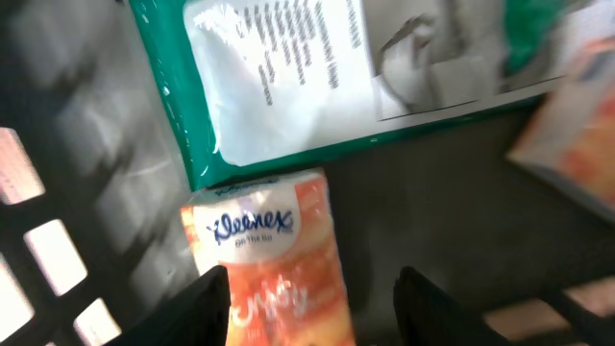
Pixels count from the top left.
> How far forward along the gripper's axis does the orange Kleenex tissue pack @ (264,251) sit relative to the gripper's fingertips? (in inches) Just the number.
0.5
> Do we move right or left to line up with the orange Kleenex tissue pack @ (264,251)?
left
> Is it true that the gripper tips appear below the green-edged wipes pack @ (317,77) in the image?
yes
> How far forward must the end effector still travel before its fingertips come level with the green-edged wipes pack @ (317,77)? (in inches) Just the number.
1.7
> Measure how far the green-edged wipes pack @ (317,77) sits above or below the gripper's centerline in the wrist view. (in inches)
2.1 up
